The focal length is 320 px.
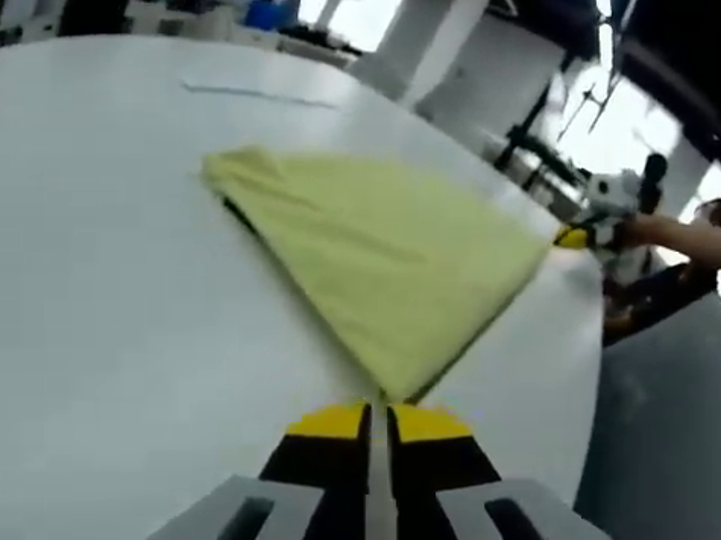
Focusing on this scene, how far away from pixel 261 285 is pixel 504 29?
5.33 meters

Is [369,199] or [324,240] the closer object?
[324,240]

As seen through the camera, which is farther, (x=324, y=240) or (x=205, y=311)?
(x=324, y=240)

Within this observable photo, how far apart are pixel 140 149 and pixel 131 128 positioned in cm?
4.7

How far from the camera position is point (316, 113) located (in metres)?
0.46

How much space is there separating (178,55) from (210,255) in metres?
0.63

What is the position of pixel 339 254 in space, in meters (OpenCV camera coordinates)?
(-0.013, -0.010, 0.200)

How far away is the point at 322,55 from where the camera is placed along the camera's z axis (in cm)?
225.9

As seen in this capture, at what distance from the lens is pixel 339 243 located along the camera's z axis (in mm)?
209

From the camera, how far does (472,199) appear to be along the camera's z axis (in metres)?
0.45

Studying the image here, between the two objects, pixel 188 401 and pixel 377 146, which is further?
pixel 377 146

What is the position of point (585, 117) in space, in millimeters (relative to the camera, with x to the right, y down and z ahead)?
(2379, -1639, 2540)

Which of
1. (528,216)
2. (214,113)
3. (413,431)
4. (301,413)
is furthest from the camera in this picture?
(528,216)

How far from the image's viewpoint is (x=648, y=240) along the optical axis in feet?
1.16

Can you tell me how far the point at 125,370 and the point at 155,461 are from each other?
3.8 cm

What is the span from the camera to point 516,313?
258 mm

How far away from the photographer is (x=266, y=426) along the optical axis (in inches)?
4.36

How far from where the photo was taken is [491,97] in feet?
12.71

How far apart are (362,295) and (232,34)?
2.41m

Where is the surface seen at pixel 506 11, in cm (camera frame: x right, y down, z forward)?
(210.5, -385.7, 325.8)

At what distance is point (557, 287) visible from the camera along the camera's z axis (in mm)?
357

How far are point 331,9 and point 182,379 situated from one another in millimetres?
6383

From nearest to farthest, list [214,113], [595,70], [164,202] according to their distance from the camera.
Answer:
[164,202] < [214,113] < [595,70]
